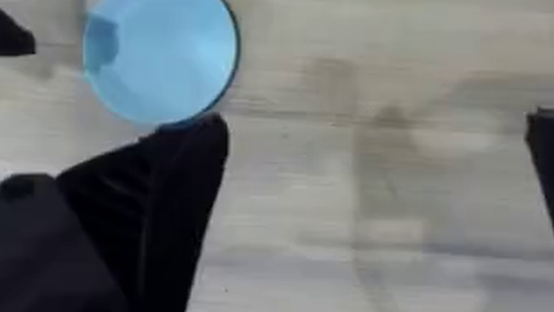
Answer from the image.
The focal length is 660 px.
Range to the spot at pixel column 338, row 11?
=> 0.479 m
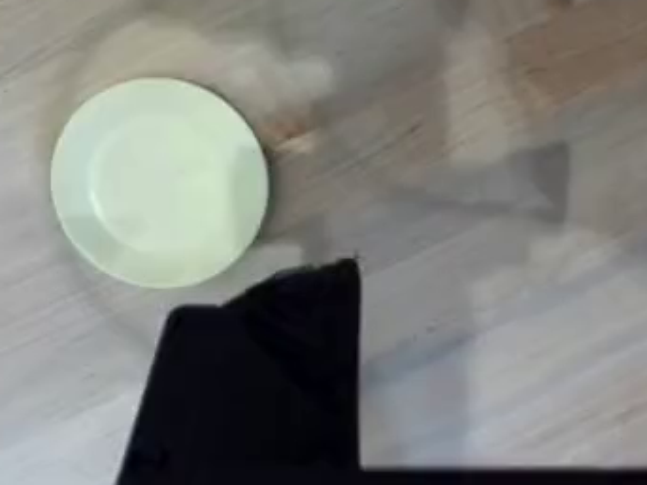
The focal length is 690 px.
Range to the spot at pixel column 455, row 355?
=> 0.419 m
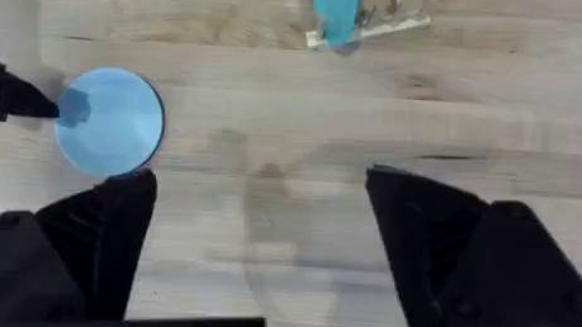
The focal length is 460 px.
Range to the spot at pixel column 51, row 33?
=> 0.481 m
